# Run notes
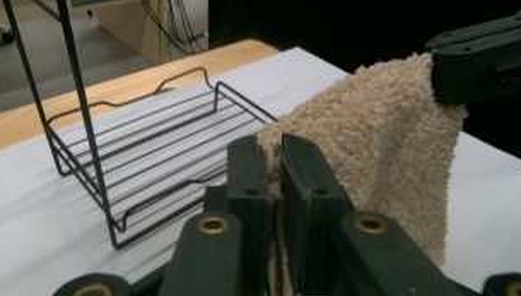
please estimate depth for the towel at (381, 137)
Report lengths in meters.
around 0.126 m

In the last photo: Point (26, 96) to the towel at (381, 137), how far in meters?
around 1.639 m

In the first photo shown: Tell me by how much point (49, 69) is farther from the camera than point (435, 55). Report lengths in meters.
around 1.450 m

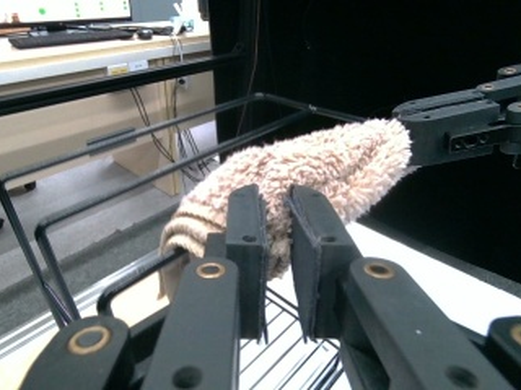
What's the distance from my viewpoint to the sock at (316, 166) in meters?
around 0.117 m

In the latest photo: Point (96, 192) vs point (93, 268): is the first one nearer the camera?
no

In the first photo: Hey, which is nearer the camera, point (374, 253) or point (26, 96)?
point (374, 253)

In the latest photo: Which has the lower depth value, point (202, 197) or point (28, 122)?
point (202, 197)

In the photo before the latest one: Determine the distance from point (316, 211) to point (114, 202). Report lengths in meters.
around 0.295 m

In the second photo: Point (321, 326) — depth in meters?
around 0.082 m

